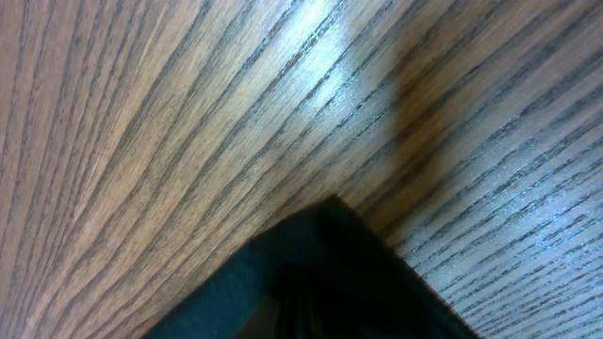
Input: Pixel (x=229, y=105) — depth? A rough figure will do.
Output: 8cm
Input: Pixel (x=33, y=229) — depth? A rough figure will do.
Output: 13cm
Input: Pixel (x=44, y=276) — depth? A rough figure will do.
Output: 14cm
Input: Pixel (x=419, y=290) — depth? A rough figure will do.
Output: 9cm
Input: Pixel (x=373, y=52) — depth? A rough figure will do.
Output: 7cm
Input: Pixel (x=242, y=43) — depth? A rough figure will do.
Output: 8cm
